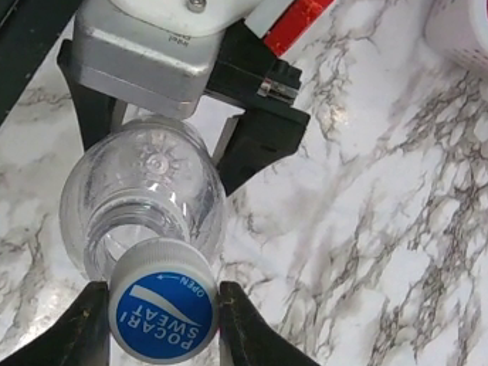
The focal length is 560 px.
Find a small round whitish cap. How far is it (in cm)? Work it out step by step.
Pixel: (162, 280)
Edge pixels: (163, 239), (163, 363)
Apparent size = 363 - 239 = 124 px
True size ≈ 3.1 cm
Depth = focal length × true size / apparent size = 560 × 3.1 / 124 = 14.0 cm
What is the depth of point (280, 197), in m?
0.466
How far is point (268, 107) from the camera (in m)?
0.216
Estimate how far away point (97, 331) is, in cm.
10.7
